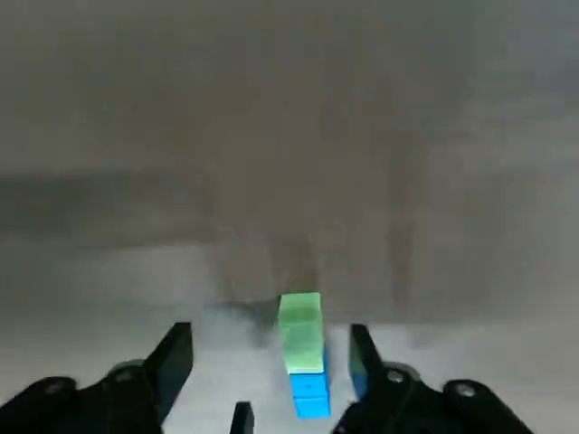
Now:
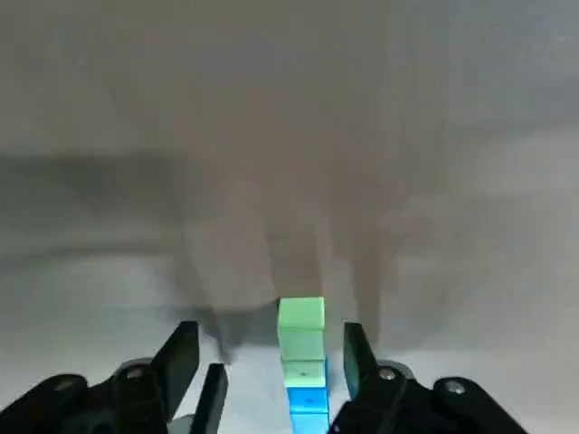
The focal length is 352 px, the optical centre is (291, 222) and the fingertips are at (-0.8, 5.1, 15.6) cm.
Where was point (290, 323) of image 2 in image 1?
[290, 316]
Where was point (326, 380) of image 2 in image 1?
[324, 366]
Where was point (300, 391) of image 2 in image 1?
[300, 377]
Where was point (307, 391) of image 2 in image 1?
[306, 377]
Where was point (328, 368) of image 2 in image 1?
[328, 355]
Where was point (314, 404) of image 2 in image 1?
[313, 389]
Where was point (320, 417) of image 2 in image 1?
[320, 400]
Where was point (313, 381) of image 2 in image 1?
[312, 367]
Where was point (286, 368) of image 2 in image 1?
[287, 353]
